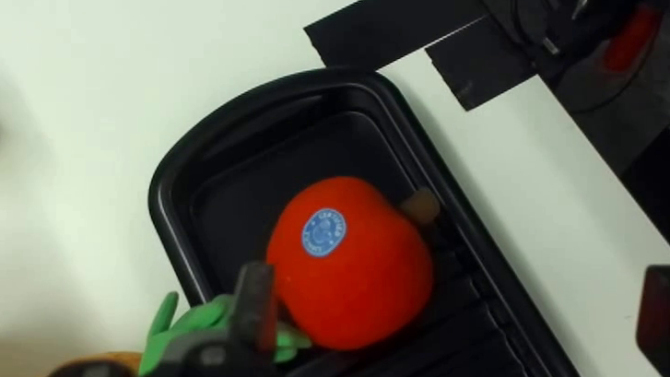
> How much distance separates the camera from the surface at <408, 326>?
35.9 cm
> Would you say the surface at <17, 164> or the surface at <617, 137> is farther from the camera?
the surface at <617, 137>
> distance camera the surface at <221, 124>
38.0 cm
